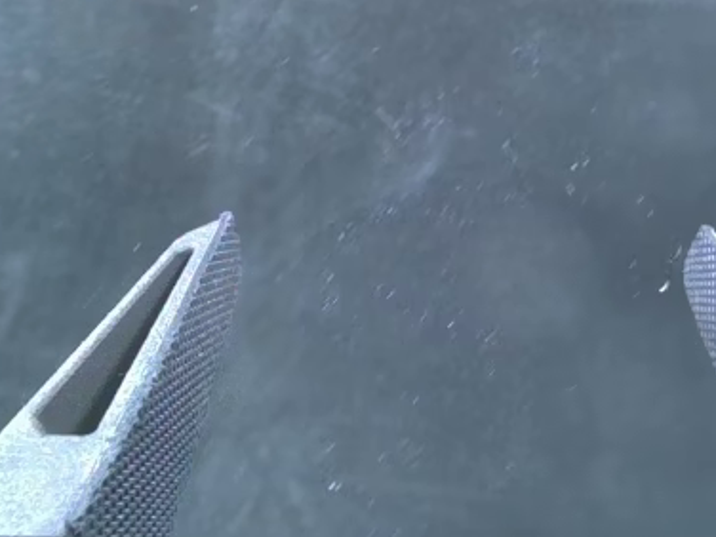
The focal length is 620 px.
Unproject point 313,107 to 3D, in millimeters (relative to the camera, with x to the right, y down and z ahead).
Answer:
(-22, -82, 319)

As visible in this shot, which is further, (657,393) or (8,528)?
(657,393)

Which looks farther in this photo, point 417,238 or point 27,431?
point 417,238

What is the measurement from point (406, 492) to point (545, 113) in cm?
20.0

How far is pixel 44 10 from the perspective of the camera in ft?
1.108

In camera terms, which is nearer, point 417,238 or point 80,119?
point 417,238

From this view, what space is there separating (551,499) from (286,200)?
19.2 cm

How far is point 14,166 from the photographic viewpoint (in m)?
0.325

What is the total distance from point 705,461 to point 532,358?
96 mm

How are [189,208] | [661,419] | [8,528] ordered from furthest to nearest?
[189,208], [661,419], [8,528]

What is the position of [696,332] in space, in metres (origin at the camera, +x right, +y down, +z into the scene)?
(0.166, 0.031, 0.288)

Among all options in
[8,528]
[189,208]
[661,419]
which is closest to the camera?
[8,528]

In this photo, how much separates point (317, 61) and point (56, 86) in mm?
134

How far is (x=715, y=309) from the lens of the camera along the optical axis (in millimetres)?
116

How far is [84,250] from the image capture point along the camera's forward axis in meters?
0.316

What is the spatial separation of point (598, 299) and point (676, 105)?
111mm

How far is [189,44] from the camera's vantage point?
33.0cm

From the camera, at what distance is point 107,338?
0.101m

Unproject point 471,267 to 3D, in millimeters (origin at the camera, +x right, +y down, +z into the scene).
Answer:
(56, 0, 301)

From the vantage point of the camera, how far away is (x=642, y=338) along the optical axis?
0.290m

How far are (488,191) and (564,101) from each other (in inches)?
2.48

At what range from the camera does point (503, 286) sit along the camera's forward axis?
0.298 metres

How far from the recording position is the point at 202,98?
1.065 ft
